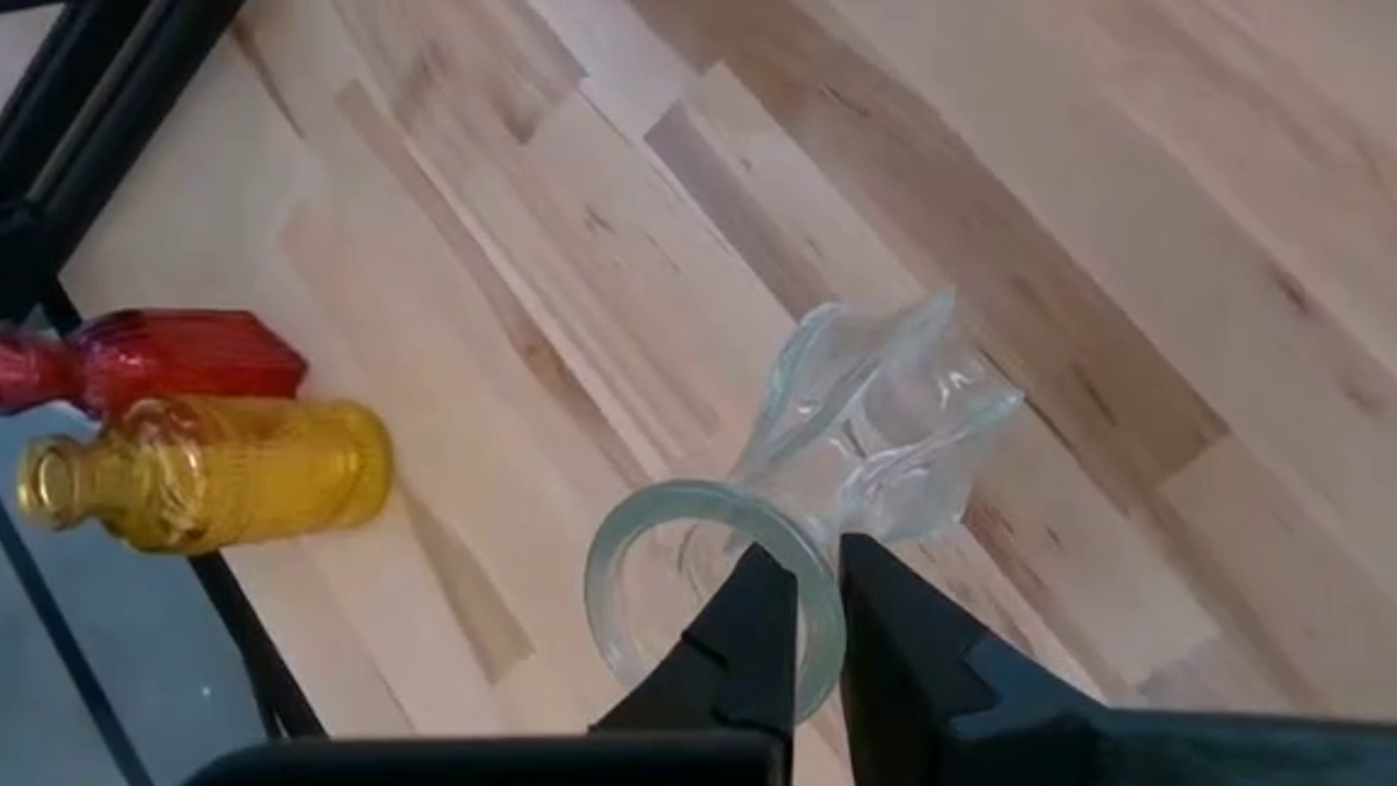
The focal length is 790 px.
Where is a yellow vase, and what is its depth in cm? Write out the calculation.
Position in the image: (207, 474)
Opposite edges: (204, 399), (204, 551)
Span in the image = 551 - 399 = 152 px
Physical span: about 6.1 cm
Distance = focal length * physical span / span in the image = 790 * 6.1 / 152 = 31.7 cm
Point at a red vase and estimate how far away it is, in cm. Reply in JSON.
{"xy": [144, 352], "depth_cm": 33.4}
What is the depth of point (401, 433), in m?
0.375
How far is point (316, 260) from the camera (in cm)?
39.0
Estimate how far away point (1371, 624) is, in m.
0.245
